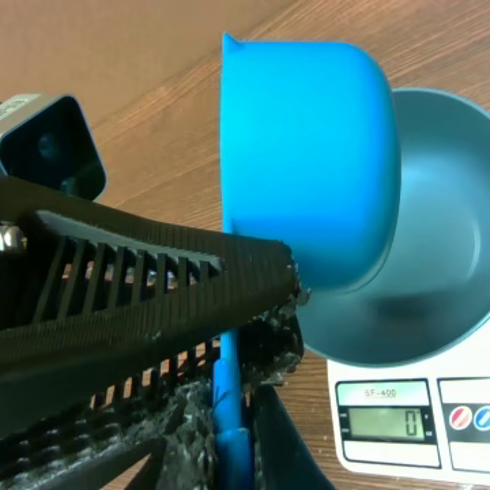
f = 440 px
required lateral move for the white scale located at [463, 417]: right
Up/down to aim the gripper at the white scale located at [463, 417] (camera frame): down
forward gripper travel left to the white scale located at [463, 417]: 13.4 cm
